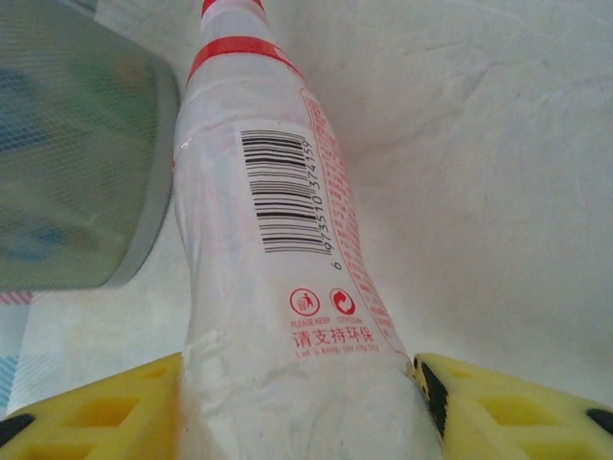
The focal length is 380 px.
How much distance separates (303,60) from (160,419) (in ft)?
0.572

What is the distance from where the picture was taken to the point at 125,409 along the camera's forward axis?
7.0 cm

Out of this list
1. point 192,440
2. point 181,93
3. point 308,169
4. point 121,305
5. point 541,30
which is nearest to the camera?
point 192,440

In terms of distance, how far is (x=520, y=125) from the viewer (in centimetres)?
11.6

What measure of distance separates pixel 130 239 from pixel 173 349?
83 mm

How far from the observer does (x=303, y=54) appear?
19.1 centimetres

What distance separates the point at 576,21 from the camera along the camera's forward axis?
110mm

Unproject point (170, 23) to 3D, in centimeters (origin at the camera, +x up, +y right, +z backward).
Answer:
(17.3, -11.0, -31.0)

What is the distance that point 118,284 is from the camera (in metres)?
0.306

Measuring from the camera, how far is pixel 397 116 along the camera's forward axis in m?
0.148

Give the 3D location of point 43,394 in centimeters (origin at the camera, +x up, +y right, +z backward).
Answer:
(-18.6, -29.5, -42.6)

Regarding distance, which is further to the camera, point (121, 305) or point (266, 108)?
point (121, 305)

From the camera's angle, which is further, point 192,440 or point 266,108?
point 266,108

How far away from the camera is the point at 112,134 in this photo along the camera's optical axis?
235 mm

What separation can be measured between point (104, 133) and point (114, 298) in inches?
5.97

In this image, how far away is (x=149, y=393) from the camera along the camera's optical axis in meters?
0.070

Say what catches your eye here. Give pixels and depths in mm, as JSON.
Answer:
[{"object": "bin", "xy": [77, 145], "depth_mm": 221}, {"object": "bottle", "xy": [278, 240], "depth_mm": 80}]

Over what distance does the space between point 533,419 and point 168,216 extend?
0.248m
